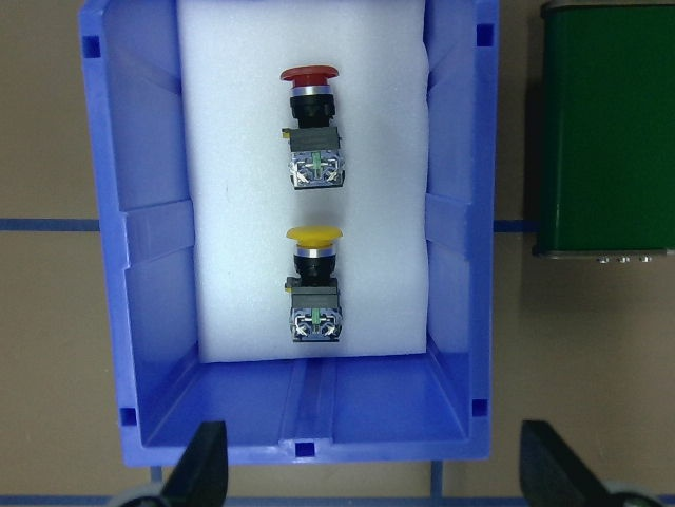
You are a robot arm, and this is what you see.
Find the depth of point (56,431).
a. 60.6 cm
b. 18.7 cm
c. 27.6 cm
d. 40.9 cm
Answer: d
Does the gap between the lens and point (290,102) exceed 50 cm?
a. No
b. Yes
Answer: a
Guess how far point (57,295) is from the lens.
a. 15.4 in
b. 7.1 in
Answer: a
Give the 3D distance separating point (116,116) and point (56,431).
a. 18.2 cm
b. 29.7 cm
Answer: b
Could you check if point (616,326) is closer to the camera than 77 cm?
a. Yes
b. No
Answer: a
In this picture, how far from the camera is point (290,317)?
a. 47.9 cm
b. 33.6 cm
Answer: b
